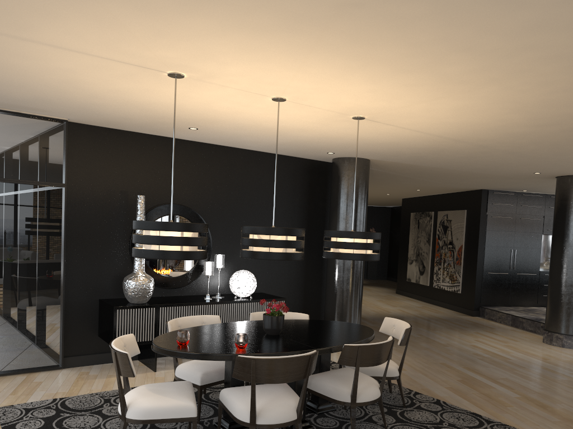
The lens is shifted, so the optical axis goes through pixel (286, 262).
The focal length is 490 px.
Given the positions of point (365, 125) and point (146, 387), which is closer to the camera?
point (146, 387)

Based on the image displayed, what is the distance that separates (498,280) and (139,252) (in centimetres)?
919

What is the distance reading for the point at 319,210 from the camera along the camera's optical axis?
749cm

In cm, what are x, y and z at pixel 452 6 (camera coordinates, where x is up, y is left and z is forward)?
(120, -78, 231)

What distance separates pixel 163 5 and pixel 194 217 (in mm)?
3954

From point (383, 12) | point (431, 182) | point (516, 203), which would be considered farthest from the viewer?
point (516, 203)

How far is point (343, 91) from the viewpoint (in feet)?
12.4

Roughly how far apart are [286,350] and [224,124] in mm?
2665

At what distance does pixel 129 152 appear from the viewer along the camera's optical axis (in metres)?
5.78

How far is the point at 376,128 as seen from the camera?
504cm

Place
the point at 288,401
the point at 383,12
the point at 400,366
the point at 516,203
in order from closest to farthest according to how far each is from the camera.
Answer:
the point at 383,12
the point at 288,401
the point at 400,366
the point at 516,203

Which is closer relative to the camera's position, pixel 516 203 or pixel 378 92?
pixel 378 92

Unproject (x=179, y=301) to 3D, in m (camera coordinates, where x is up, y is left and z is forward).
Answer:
(-0.47, 1.25, 5.78)

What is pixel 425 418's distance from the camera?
4.46 metres

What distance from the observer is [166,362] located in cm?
598

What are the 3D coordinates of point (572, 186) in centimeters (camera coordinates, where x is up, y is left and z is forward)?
(119, -449, 775)

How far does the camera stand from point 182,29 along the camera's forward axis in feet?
8.94

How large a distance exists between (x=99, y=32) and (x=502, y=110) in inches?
123

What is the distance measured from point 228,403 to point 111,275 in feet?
9.35

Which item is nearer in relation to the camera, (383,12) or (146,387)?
(383,12)

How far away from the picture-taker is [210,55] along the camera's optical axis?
3.11m

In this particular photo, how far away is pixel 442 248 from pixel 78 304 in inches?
346

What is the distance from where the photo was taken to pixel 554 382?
19.3 feet
